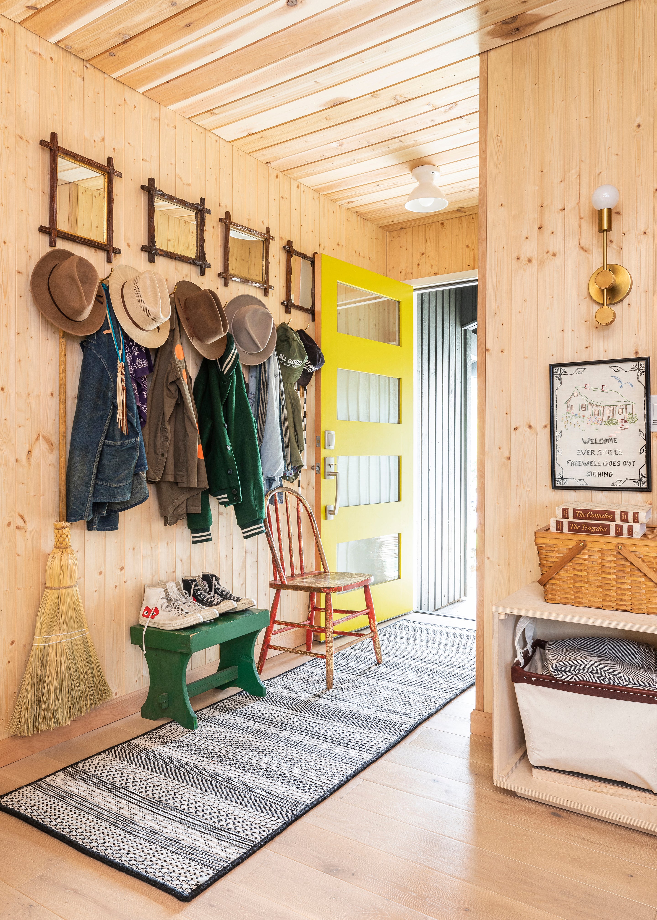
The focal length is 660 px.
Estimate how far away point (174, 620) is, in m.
2.670
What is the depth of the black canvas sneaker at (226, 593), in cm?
289.8
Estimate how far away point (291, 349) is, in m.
3.496
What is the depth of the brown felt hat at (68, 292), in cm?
235.9
